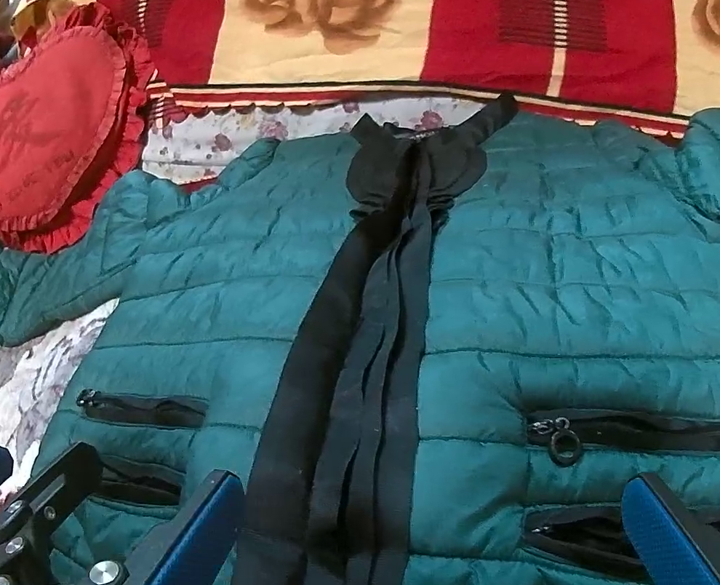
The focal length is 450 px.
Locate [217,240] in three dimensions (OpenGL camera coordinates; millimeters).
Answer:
(-109, 41, -330)

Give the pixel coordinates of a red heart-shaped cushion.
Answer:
(22,151)

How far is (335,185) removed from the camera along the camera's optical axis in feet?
1.207

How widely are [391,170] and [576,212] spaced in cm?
15.9

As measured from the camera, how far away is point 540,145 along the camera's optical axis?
367 millimetres

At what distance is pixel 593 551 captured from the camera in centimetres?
12.6

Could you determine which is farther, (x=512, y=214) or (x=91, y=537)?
(x=512, y=214)

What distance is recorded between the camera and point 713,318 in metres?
0.176

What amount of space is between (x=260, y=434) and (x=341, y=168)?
273mm

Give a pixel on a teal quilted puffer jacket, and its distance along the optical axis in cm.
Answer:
[576, 311], 20.0 cm

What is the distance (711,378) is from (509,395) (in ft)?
0.323

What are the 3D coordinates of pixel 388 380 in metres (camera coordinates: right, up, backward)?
(0.013, -0.039, -0.199)

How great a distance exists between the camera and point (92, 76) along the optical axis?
514 mm

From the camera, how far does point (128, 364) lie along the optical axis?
265 mm

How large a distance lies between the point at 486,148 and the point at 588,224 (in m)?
0.154

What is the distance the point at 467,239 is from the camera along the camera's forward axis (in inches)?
10.20

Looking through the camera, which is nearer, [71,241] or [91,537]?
[91,537]

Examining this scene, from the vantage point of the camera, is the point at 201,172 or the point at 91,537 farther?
the point at 201,172

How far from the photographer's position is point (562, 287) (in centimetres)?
21.5
